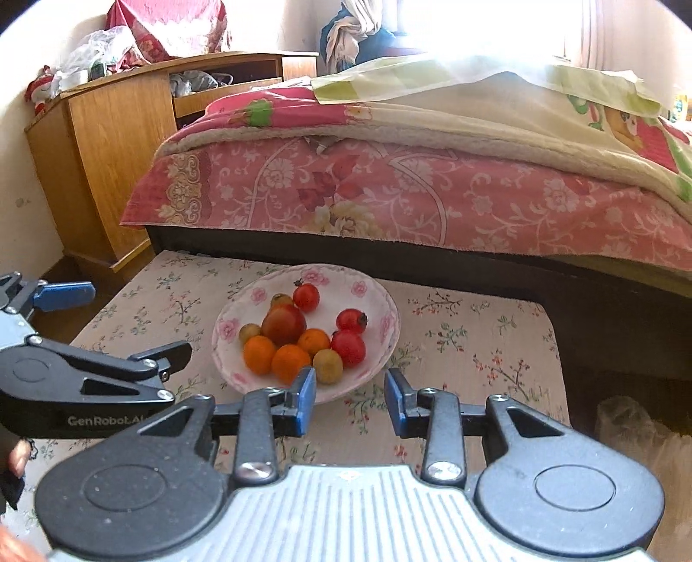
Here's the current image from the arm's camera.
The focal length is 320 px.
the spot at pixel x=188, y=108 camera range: 793 millimeters
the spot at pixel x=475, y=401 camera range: 257 millimeters
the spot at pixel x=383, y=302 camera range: 320 millimeters
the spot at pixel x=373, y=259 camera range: 380 millimeters
